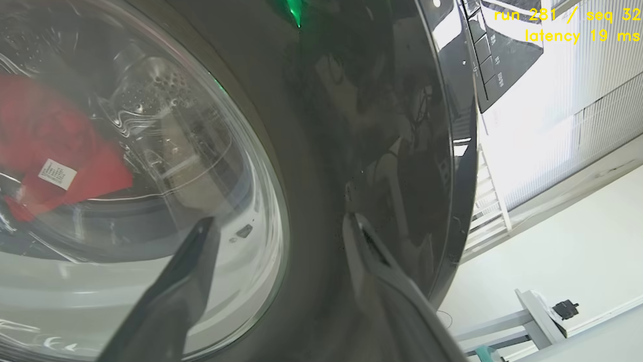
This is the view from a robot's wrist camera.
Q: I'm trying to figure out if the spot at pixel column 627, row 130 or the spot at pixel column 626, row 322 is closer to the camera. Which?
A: The spot at pixel column 626, row 322
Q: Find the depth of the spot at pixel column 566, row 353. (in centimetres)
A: About 112cm
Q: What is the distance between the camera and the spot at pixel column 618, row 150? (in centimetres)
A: About 199cm
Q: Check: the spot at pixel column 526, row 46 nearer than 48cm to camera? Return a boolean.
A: True
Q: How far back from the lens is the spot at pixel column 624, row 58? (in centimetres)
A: About 145cm
